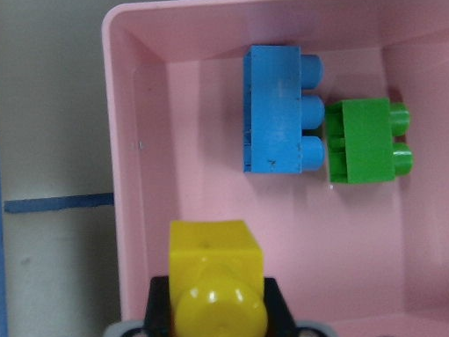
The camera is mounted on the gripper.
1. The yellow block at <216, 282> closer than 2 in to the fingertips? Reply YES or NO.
YES
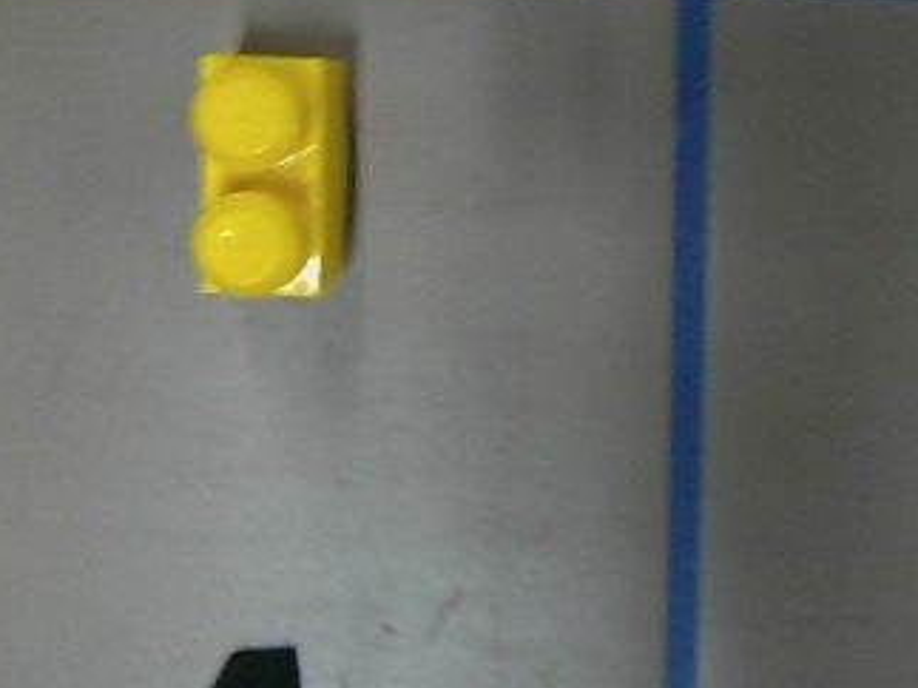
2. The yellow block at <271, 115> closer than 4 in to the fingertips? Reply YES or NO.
NO
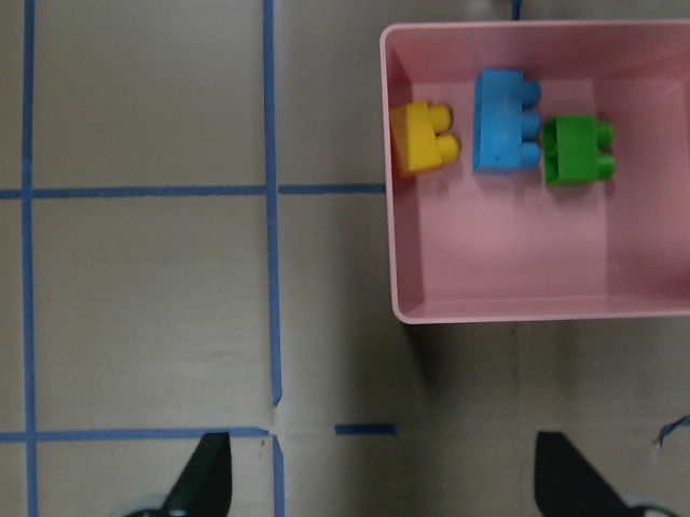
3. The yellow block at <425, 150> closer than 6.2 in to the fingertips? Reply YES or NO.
NO
